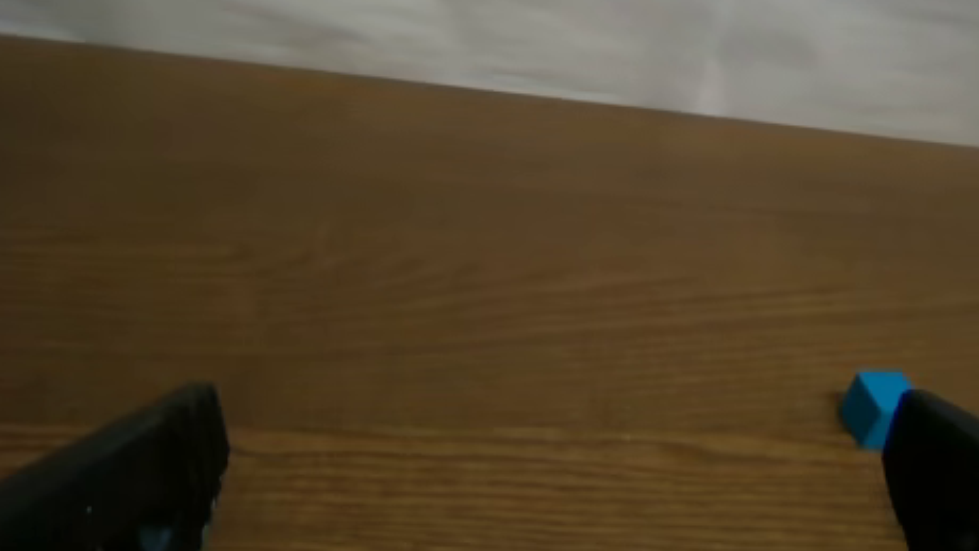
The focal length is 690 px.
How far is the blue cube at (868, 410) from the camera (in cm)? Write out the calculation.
Physical span ≈ 3.7 cm
Endpoints: (856, 438), (886, 373)
Span in the image = √((886 - 856)² + (438 - 373)²) = 72 px
Depth = focal length · physical span / span in the image = 690 · 3.7 / 72 = 35.5 cm
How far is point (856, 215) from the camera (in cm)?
55.6
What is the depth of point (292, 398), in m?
0.309
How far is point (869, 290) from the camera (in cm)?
46.5
